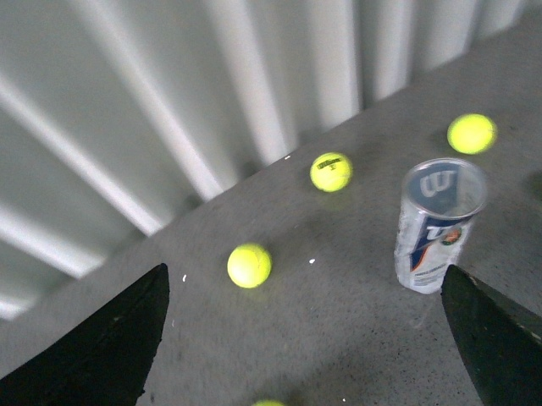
the can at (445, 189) forward distance from tips along the gripper's axis: 233 mm
the can lateral offset from jaws: 172 mm to the right
